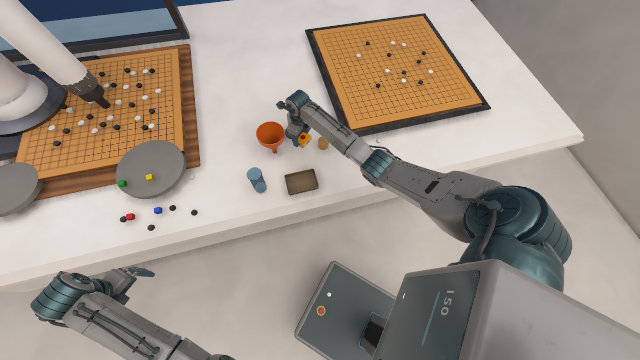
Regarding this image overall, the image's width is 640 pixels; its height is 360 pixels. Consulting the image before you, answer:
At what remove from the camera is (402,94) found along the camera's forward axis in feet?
3.957

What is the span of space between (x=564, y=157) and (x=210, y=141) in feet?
9.146

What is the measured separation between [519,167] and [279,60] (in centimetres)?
209.2

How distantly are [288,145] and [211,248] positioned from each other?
3.361 feet

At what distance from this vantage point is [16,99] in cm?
98.2

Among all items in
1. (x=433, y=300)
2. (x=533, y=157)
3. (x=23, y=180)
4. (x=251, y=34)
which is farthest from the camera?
(x=533, y=157)

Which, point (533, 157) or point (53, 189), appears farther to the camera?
point (533, 157)

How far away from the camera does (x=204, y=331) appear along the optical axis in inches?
57.04

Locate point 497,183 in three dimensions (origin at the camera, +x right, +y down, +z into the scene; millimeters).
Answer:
(284, 6, 385)

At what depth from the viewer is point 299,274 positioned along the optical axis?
5.256ft

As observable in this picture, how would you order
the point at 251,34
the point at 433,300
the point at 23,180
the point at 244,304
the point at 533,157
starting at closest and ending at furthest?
the point at 433,300 < the point at 23,180 < the point at 251,34 < the point at 244,304 < the point at 533,157

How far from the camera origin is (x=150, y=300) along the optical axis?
1.503 m

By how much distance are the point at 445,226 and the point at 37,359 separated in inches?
88.50

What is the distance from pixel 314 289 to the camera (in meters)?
1.569

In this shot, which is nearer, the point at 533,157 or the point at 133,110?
the point at 133,110

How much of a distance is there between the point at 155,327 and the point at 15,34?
97.7cm

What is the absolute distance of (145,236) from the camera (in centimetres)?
90.8

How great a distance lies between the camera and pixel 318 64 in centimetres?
128.1

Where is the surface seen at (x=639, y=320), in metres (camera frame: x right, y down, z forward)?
(2.093, 0.920, 1.575)

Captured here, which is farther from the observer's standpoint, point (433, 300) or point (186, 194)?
point (186, 194)

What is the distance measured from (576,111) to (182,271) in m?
3.277

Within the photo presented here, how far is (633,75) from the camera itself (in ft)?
5.408

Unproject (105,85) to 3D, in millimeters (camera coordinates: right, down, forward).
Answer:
(-1002, -442, 1124)
